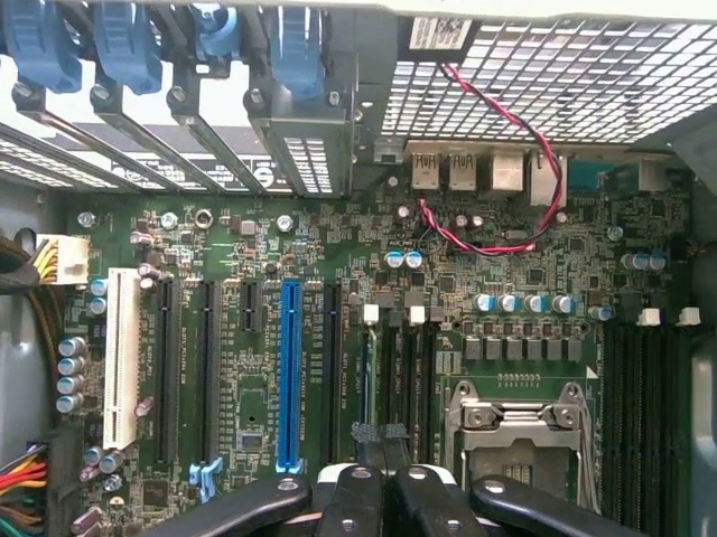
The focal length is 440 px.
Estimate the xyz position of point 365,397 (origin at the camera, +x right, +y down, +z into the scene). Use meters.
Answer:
(0.004, 0.058, 0.205)

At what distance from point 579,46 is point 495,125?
62mm

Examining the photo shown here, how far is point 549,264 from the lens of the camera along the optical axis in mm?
229

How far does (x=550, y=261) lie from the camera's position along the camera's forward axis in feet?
0.750

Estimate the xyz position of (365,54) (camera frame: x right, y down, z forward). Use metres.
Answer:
(0.002, -0.060, 0.119)

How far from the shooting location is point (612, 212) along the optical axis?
0.230m

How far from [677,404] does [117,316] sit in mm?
286

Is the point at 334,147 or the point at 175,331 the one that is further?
the point at 175,331

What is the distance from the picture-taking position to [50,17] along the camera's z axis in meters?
0.100

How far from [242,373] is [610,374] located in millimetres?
189

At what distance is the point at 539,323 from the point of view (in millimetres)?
227

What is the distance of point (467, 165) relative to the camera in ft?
0.696

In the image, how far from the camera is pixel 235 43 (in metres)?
0.108

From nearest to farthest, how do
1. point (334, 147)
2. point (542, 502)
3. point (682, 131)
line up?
point (542, 502) < point (334, 147) < point (682, 131)

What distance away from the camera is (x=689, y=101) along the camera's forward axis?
0.148 m

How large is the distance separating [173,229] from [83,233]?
0.046 m

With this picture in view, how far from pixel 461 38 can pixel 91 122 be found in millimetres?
105

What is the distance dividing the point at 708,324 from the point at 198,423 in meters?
0.261

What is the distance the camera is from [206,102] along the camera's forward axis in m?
0.119

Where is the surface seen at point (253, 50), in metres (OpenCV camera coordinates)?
(-0.026, -0.057, 0.111)

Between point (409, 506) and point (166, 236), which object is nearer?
point (409, 506)

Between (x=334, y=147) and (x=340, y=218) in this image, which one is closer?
(x=334, y=147)

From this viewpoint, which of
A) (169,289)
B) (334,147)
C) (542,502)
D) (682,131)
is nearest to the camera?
(542,502)
